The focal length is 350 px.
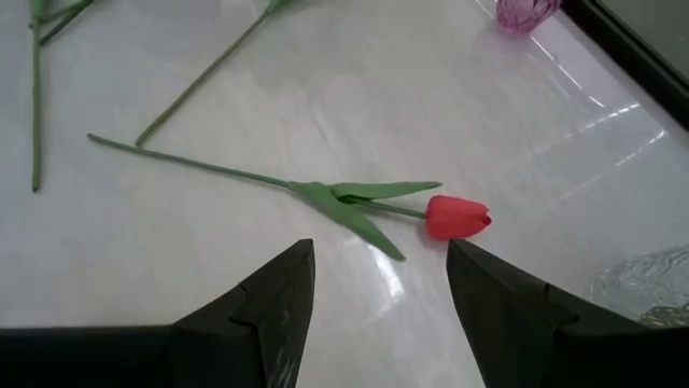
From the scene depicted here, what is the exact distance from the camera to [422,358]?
0.766 ft

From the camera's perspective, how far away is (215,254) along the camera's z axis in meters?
0.257

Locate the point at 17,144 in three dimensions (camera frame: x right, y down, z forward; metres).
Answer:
(-0.277, -0.043, 0.287)

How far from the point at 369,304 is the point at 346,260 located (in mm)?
36

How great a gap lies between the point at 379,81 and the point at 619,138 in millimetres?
227

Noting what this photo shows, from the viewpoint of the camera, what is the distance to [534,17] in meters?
0.339

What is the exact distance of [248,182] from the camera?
0.925 feet

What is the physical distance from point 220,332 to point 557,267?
276mm

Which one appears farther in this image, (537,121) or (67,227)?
(537,121)

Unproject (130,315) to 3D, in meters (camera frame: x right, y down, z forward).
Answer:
(-0.151, 0.082, 0.237)

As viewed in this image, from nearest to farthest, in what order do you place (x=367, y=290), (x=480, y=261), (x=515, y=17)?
(x=480, y=261) < (x=367, y=290) < (x=515, y=17)

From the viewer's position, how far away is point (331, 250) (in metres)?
0.262

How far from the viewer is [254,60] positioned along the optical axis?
0.336 m

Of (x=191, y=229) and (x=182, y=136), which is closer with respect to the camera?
(x=191, y=229)

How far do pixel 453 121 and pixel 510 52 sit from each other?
114 millimetres

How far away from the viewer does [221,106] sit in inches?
12.28

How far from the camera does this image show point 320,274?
0.254m

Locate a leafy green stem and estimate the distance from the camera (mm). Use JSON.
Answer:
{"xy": [331, 202], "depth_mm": 272}
